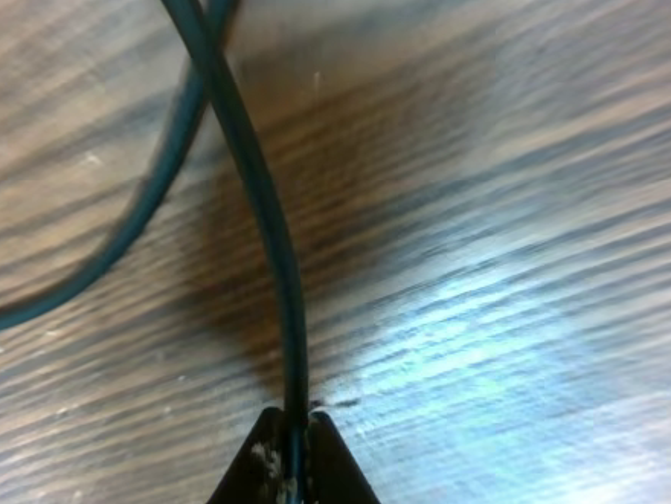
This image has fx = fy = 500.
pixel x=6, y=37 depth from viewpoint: 3 in
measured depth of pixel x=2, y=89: 3 in
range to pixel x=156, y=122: 3 in
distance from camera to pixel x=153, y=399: 4 in
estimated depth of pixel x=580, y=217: 4 in
